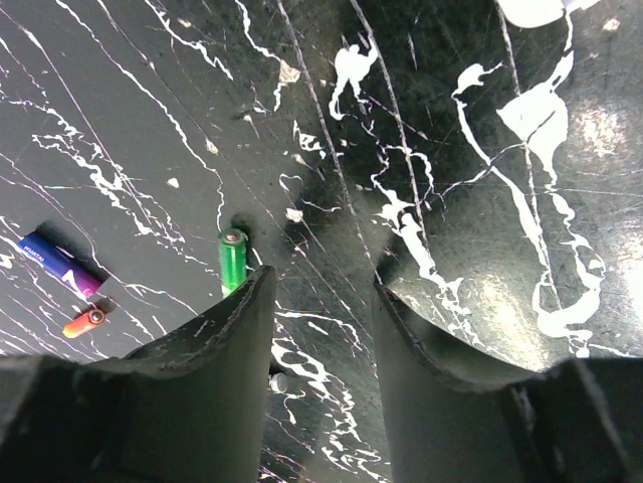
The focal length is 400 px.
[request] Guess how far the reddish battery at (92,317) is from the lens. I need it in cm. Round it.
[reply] roughly 24cm
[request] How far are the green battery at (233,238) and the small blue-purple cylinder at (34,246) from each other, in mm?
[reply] roughly 120mm
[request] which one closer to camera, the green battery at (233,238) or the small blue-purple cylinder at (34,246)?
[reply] the green battery
